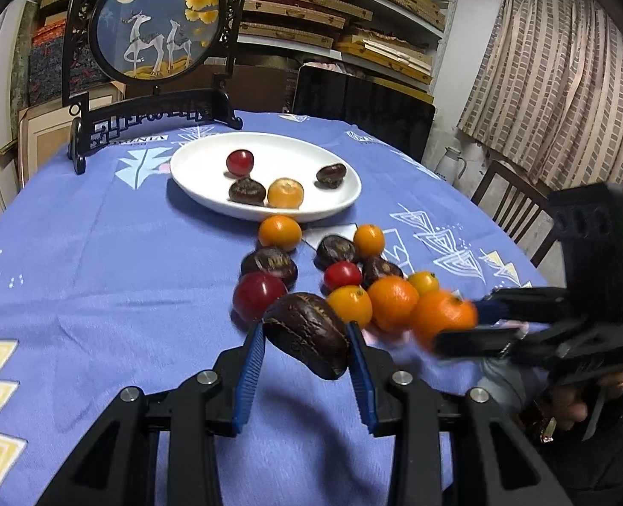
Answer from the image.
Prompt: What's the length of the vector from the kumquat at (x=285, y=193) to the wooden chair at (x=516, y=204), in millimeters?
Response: About 910mm

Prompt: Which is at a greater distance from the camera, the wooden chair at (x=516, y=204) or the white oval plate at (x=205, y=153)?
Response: The wooden chair

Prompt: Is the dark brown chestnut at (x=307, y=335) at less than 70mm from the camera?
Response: No

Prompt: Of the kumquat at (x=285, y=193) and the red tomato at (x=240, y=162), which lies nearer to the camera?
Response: The kumquat

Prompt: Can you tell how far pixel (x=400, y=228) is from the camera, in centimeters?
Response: About 34.7cm

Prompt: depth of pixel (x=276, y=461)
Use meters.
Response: About 0.108m

